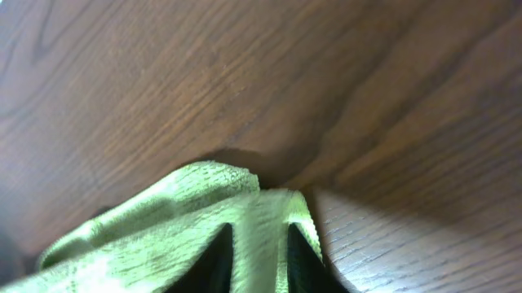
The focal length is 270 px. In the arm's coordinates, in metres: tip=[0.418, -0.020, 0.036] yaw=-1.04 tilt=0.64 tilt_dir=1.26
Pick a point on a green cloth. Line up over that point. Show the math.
Green cloth: at (163, 236)
Spot straight below the gripper: (291, 220)
Error right in the image ≈ -0.086 m
Error up in the image ≈ -0.020 m
Image right, in the arm's axes = (cos(yaw), sin(yaw)) = (cos(-1.04), sin(-1.04)) = (0.506, -0.862)
Image up, in the arm's axes = (-sin(yaw), cos(yaw)) = (0.862, 0.506)
Move = error right × image right + error up × image up = -0.086 × (0.506, -0.862) + (-0.020) × (0.862, 0.506) = (-0.061, 0.064) m
Target = tip + move = (0.418, -0.020) + (-0.061, 0.064) = (0.357, 0.044) m
Length of the move = √((-0.061)² + 0.064²) = 0.088 m
Lined up before the move (within 0.02 m)? 0.088 ≥ 0.02, so no
